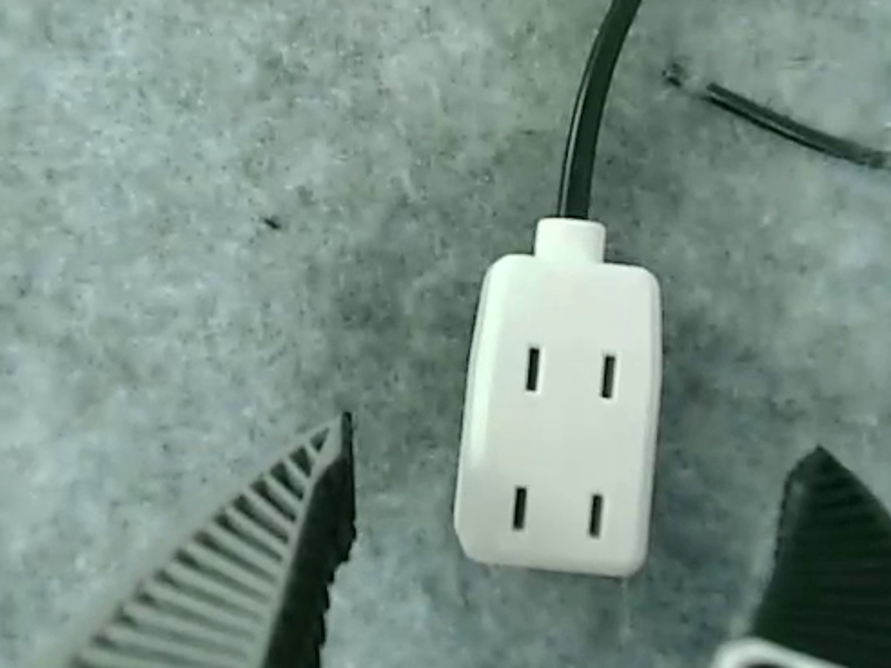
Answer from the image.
Q: How wide is the white outlet socket from the gripper's point of view? Use mm. No need to be exact. Tell me briefly.
A: Best guess: 29 mm.
Q: What's the z-distance of the white outlet socket from the camera? Use mm. No need to be exact. Tell me briefly.
A: About 122 mm from the camera.
Q: depth of the grey desk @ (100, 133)
Use mm. No need to be exact. Tell me briefly.
A: Close to 151 mm.
Q: How long is the white outlet socket at its longest point? Use mm. No need to be exact. Tell me briefly.
A: close to 53 mm
